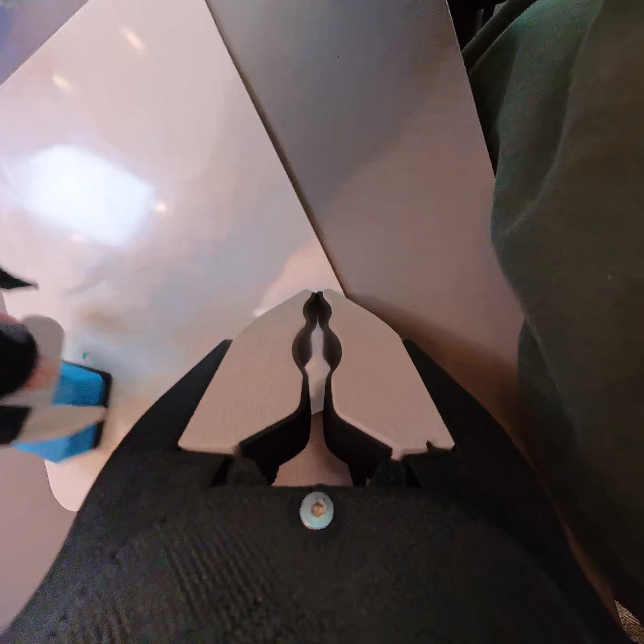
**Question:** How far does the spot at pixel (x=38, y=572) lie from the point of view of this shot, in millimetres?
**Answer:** approx. 195 millimetres

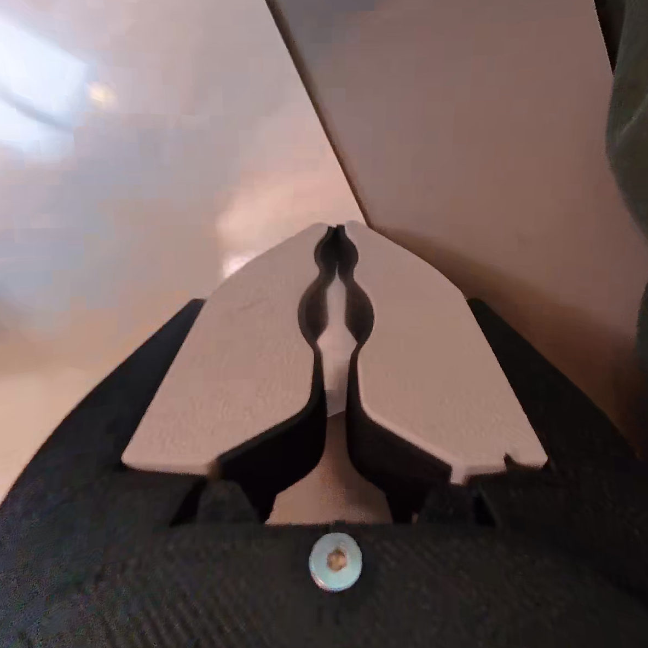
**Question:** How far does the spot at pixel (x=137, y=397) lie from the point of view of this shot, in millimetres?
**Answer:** approx. 77 millimetres

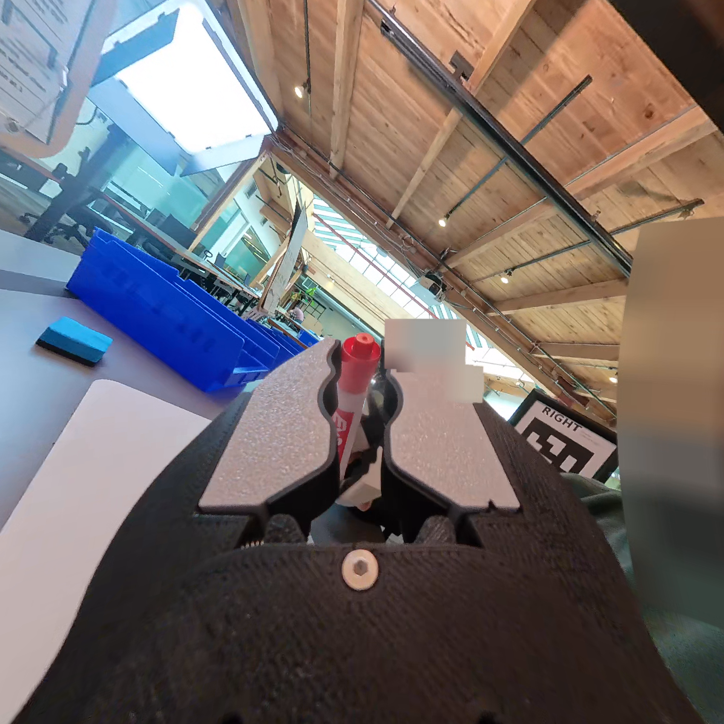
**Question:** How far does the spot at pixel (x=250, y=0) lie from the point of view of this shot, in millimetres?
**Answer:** approx. 3200 millimetres

